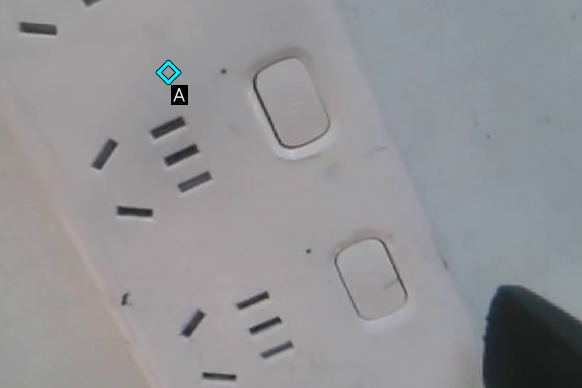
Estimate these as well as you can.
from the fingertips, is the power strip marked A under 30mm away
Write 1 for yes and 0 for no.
0

